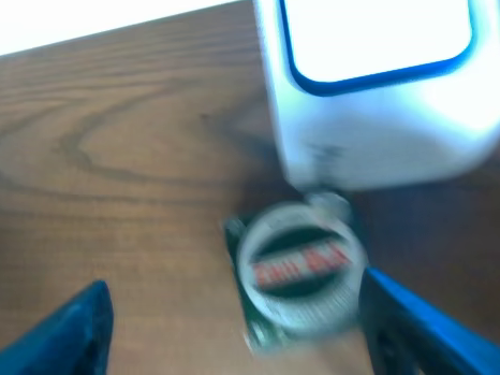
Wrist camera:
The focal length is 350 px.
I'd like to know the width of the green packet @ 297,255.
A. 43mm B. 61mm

B. 61mm

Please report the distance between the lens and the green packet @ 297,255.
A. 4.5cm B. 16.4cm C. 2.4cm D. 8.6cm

B. 16.4cm

